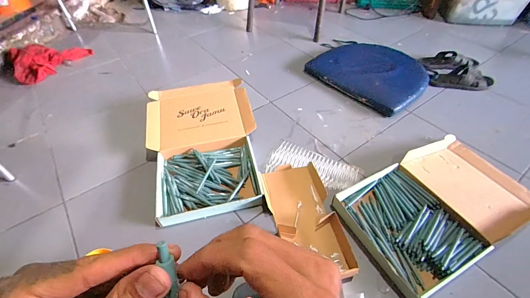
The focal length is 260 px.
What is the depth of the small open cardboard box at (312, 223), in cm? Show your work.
Opposite edges: (295, 167), (343, 279)
Physical span ≈ 35.0 cm
Apparent span = √((343 - 295)² + (279 - 167)²) = 122 px
Depth = focal length × physical span / apparent span = 260 × 35.0 / 122 = 74.6 cm
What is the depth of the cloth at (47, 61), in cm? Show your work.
Opposite edges: (11, 68), (93, 51)
Physical span ≈ 43.2 cm
Apparent span = √((93 - 11)² + (68 - 51)²) = 84 px
Depth = focal length × physical span / apparent span = 260 × 43.2 / 84 = 133.7 cm
